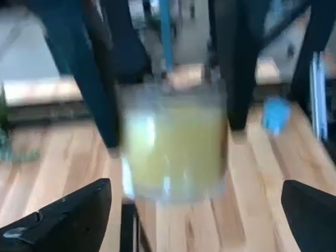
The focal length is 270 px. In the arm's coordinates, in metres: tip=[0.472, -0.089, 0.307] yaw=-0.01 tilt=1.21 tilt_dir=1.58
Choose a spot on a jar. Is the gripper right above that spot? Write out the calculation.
Jar: at (174, 148)
Where the gripper would land: (200, 196)
Error right in the image ≈ -0.010 m
Error up in the image ≈ 0.006 m
Image right, in the arm's axes = (cos(yaw), sin(yaw)) = (cos(-0.01), sin(-0.01)) = (1.000, -0.010)
Image up, in the arm's axes = (-sin(yaw), cos(yaw)) = (0.010, 1.000)
Move = error right * image right + error up * image up = -0.010 * (1.000, -0.010) + 0.006 * (0.010, 1.000) = (-0.010, 0.006) m
Goal = tip + move = (0.472, -0.089) + (-0.010, 0.006) = (0.462, -0.083) m
Length of the move = sqrt((-0.010)^2 + 0.006^2) = 0.012 m
Lined up (within 0.02 m)? 0.012 < 0.02, so yes
